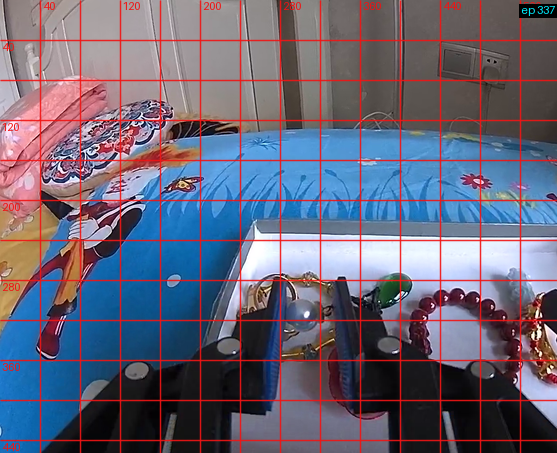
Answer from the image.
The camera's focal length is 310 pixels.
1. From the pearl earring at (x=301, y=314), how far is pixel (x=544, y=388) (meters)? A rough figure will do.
~0.17 m
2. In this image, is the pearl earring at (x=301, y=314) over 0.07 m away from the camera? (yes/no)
yes
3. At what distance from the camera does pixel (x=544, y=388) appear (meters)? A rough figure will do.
~0.12 m
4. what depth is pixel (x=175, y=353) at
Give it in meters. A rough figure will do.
~0.19 m
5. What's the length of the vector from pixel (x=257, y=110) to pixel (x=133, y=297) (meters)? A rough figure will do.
~0.69 m
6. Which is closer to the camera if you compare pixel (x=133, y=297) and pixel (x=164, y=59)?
pixel (x=133, y=297)
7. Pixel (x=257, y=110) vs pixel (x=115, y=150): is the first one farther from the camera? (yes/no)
yes
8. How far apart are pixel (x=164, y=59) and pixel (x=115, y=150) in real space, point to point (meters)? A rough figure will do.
~0.43 m
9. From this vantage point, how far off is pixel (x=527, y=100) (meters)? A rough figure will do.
~0.52 m
